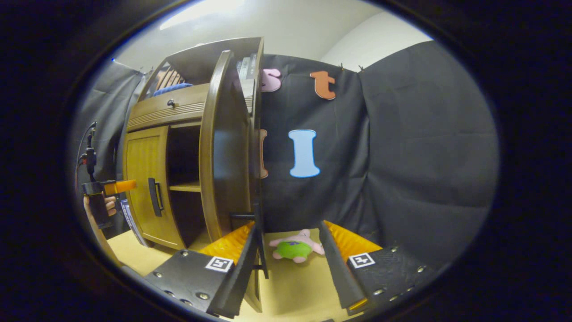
At what distance from the camera does the point at (188,245) appear? [cm]
36.3
In the actual world, the point at (188,245) is how far from the point at (319,133)? [cm]
92.6
What is the distance between the camera and the point at (179,185)? [cm]
37.1
What's the range from the camera to the point at (403,148)? [cm]
60.4
what depth is the point at (319,133) at
[cm]
83.3
What's the depth to the point at (407,136)? [cm]
57.7
Please report the distance between the lens and the point at (283,165). [cm]
79.1
please estimate depth for the point at (272,151)
[cm]
78.9
